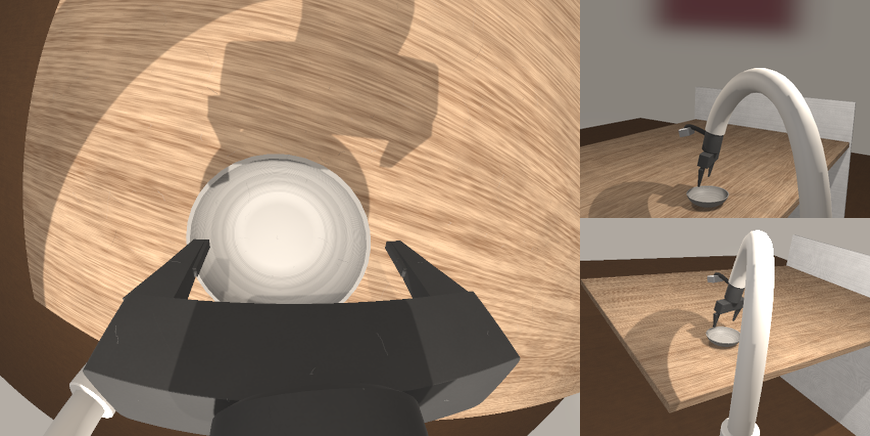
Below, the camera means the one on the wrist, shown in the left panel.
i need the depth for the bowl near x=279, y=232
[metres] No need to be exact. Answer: roughly 0.21 metres
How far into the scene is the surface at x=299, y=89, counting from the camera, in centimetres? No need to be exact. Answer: roughly 18 centimetres
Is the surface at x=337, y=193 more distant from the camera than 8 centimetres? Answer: yes
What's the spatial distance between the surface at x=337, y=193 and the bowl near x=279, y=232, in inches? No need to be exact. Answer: roughly 2 inches
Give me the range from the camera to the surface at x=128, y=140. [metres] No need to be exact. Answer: roughly 0.20 metres
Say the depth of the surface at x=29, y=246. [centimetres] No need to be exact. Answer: roughly 23 centimetres
